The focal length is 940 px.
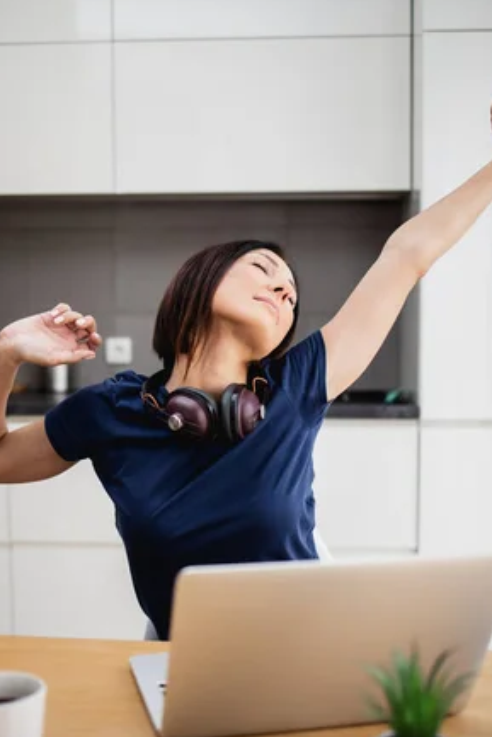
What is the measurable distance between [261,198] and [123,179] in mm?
519

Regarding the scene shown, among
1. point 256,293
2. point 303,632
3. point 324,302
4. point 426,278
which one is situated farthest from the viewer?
point 324,302

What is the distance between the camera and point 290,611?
0.83 meters

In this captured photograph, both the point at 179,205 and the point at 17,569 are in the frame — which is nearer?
the point at 17,569

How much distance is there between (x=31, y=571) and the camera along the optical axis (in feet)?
9.20

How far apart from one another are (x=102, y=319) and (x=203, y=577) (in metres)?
2.65

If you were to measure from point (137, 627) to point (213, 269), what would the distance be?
1747 mm

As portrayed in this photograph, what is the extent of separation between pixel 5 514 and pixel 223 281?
170cm

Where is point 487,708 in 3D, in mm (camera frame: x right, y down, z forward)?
(254, 358, 980)

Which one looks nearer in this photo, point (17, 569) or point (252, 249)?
point (252, 249)

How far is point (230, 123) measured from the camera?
2898 millimetres

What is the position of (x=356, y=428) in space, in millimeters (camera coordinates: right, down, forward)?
(323, 174, 2739)

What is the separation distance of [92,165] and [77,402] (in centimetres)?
171

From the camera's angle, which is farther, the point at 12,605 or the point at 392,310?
the point at 12,605

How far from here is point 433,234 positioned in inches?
55.2

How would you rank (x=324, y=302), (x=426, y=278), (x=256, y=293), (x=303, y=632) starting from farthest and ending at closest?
(x=324, y=302)
(x=426, y=278)
(x=256, y=293)
(x=303, y=632)

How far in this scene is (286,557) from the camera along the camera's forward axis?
1.32 metres

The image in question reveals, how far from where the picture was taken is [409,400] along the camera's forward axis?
290 centimetres

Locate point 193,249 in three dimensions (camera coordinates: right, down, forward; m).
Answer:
(-0.19, -0.42, 3.34)

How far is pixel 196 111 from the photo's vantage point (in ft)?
9.51

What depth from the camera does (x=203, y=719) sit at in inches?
34.9

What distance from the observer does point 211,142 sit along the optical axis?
2.90 m

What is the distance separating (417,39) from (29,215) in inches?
57.4
